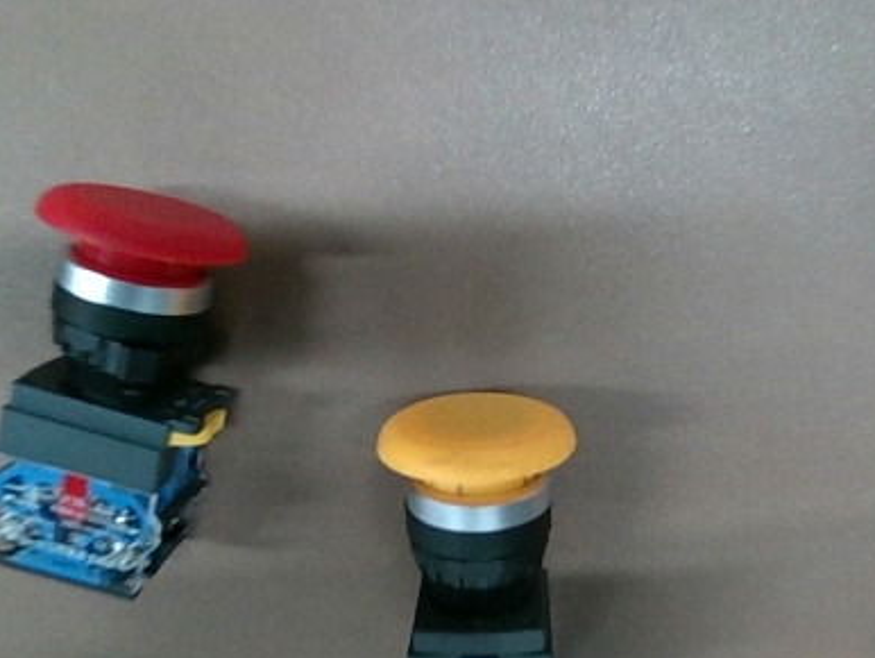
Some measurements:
### Tell me how wide the yellow cap at (472, 448) is. A rough figure will do.
4 centimetres

### What's the z-distance of the red button from the camera? A rough figure will do.
16 centimetres

